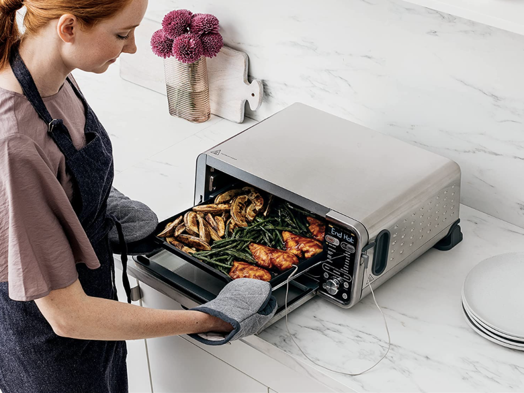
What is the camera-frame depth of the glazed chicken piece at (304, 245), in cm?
262.7
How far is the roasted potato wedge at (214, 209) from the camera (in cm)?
271.5
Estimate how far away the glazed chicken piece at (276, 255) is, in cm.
258.8
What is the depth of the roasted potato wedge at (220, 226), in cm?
268.0
